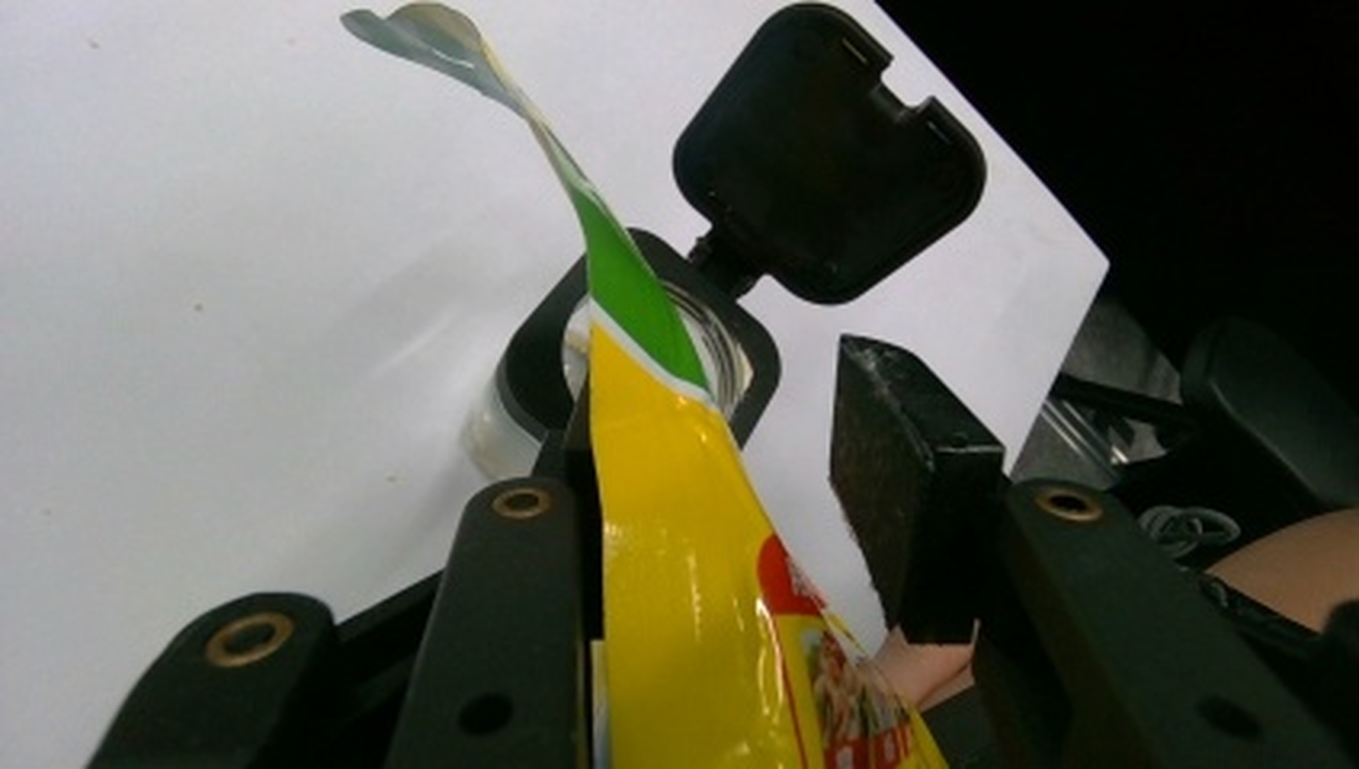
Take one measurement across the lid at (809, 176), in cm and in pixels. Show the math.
True size ≈ 7.1 cm
Endpoints: (719, 86), (898, 265)
Apparent size = √((898 - 719)² + (265 - 86)²) = 253 px
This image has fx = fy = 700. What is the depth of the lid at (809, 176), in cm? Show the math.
Depth = focal length · true size / apparent size = 700 · 7.1 / 253 = 19.6 cm
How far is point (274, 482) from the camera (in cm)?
22.9
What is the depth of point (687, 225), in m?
0.332
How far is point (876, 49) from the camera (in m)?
0.168
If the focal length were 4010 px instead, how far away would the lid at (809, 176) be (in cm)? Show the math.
Depth = focal length · true size / apparent size = 4010 · 7.1 / 253 = 112.5 cm
